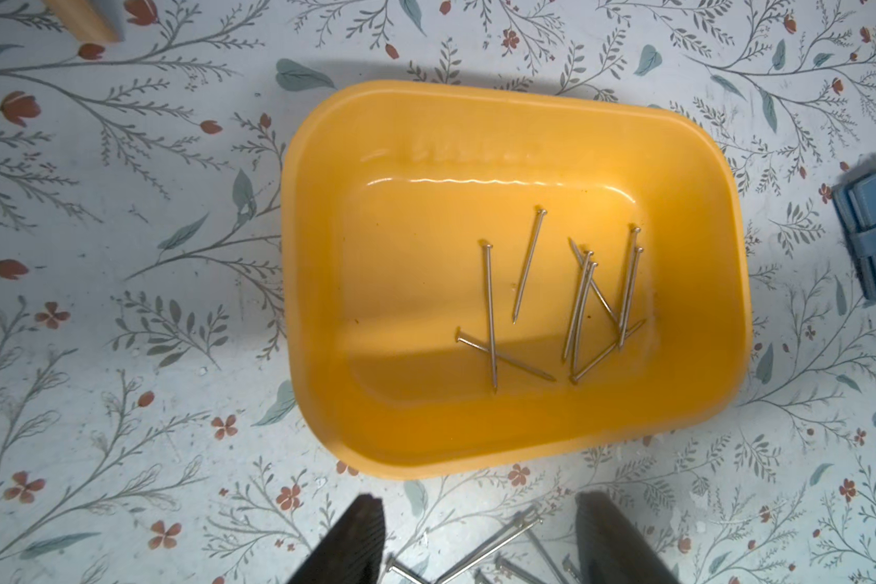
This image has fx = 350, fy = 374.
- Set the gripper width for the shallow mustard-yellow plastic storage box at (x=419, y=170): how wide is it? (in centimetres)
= 16.2
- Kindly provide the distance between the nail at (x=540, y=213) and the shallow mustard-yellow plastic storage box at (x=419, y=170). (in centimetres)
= 8.4
